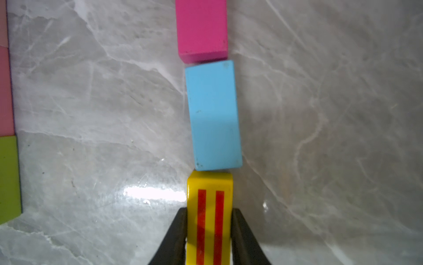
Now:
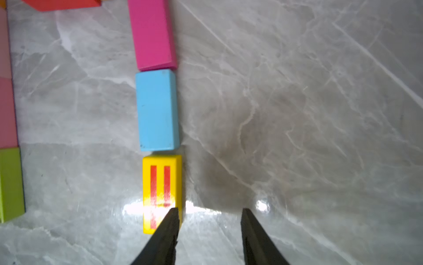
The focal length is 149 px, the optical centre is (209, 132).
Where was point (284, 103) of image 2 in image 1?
[362, 121]
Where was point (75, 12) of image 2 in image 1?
out of view
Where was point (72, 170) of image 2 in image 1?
[81, 171]
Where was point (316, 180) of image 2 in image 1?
[386, 222]
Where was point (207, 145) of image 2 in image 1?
[253, 163]
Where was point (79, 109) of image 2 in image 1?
[94, 98]
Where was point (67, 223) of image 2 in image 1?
[72, 231]
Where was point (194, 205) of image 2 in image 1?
hidden
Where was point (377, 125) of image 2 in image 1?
out of view
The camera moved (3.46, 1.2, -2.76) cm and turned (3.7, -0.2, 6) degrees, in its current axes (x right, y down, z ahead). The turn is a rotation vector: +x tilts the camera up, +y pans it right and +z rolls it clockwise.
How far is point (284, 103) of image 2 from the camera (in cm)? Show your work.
In image 1: (362, 121)
Lens distortion: small
Corrected for the turn = (362, 121) rotated by (-3.7, 0.2, -6) degrees = (361, 115)
Disparity in x = 361 − 284 = 77 px
Pixels from centre = 361 − 209 = 152 px
Depth = (focal length × move right − pixels from centre × move ahead) ÷ disparity = (149 × 3.46 − 152 × (-2.76)) ÷ 77 = (515.54 − (-419.52)) ÷ 77 = 935.06 ÷ 77 = 12.1 cm
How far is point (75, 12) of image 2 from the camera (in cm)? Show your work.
In image 1: out of view, so can't triangulate
Estimated depth ≈ 13.3 cm
